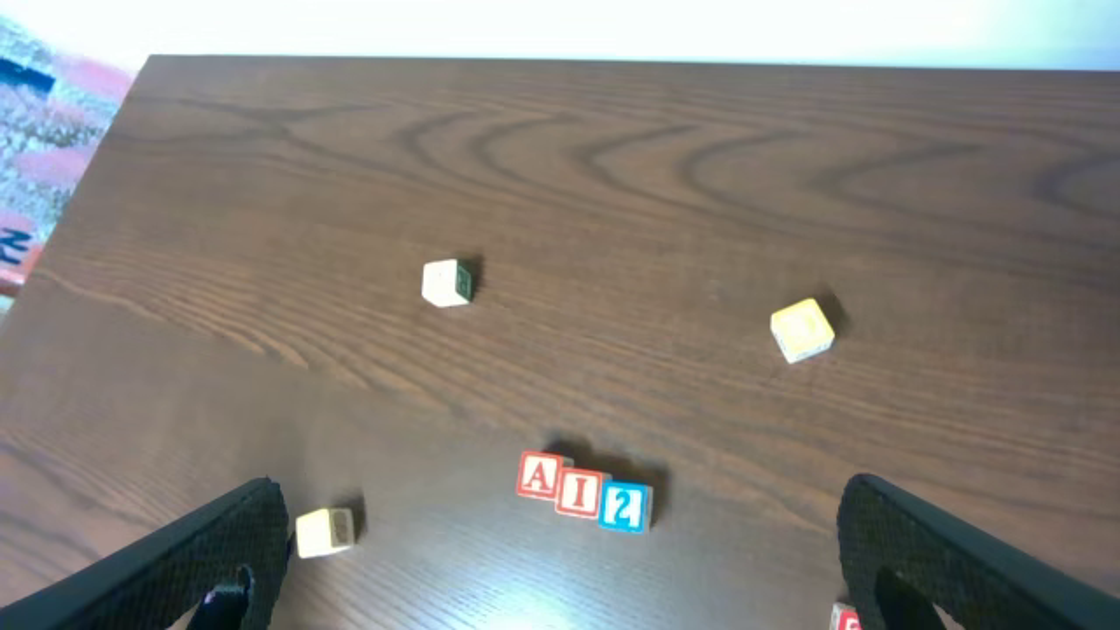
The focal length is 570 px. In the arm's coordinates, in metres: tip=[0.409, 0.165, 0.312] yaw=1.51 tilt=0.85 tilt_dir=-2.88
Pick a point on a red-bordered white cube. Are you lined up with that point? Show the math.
Red-bordered white cube: pixel (581, 482)
Going straight down, the gripper lands at: (719, 527)
Error right in the image ≈ -0.086 m
Error up in the image ≈ 0.028 m
Image right, in the arm's axes = (cos(yaw), sin(yaw)) = (cos(1.51), sin(1.51)) = (0.061, 0.998)
Image up, in the arm's axes = (-sin(yaw), cos(yaw)) = (-0.998, 0.061)
Move = error right × image right + error up × image up = -0.086 × (0.061, 0.998) + 0.028 × (-0.998, 0.061) = (-0.033, -0.084) m
Target = tip + move = (0.409, 0.165) + (-0.033, -0.084) = (0.376, 0.081) m
Distance to move = √((-0.033)² + (-0.084)²) = 0.090 m
Lined up (within 0.02 m)? 0.090 ≥ 0.02, so no
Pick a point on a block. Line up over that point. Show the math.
Block: pixel (798, 326)
Going straight down, the gripper lands at: (719, 527)
Error right in the image ≈ 0.064 m
Error up in the image ≈ 0.124 m
Image right, in the arm's axes = (cos(yaw), sin(yaw)) = (cos(1.51), sin(1.51)) = (0.061, 0.998)
Image up, in the arm's axes = (-sin(yaw), cos(yaw)) = (-0.998, 0.061)
Move = error right × image right + error up × image up = 0.064 × (0.061, 0.998) + 0.124 × (-0.998, 0.061) = (-0.120, 0.071) m
Target = tip + move = (0.409, 0.165) + (-0.120, 0.071) = (0.289, 0.236) m
Distance to move = √((-0.120)² + 0.071²) = 0.139 m
Lined up already (within 0.02 m)? 0.139 ≥ 0.02, so no
